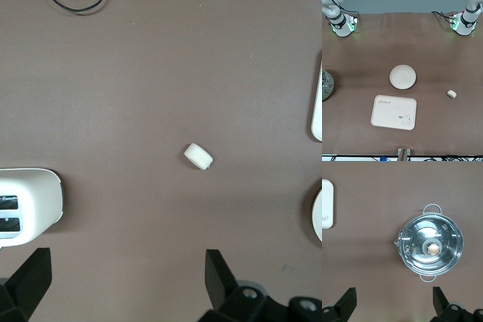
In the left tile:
(1) Please give the horizontal and the vertical move that line up the jaws with the small cream bun at pixel (199, 155).
Solution: right: 13.1 cm, up: 4.8 cm
(2) How far to go forward till I'm level with the small cream bun at pixel (199, 155)?
Solution: 42.0 cm
